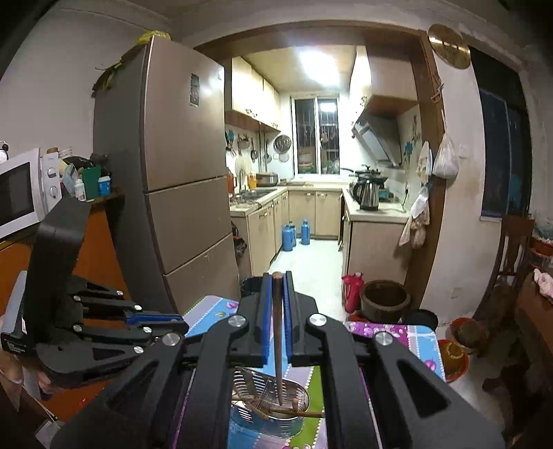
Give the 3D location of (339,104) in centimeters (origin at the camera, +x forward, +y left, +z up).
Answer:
(290.2, -100.2, 200.4)

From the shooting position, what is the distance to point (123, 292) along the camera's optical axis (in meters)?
0.811

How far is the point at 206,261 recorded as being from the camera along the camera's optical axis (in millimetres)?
1075

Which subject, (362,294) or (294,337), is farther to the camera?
(362,294)

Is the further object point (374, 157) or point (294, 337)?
point (374, 157)

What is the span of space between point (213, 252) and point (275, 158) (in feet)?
8.480

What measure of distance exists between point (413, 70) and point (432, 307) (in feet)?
5.824

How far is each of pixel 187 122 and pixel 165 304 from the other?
34.41 inches

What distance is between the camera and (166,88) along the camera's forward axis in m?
0.658

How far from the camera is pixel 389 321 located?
120.2 cm

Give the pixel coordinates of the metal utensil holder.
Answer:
[273, 414]

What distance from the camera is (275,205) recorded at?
2.461 metres

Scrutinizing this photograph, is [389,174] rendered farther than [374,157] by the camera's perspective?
No

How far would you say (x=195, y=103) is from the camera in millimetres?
846

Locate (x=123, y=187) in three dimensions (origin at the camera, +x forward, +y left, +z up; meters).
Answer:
(0.756, 0.693, 0.185)

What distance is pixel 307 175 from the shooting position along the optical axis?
343.3 cm

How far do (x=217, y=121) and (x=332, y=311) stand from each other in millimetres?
1652

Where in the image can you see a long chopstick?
[277,338]

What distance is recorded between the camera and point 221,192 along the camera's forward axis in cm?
116.2
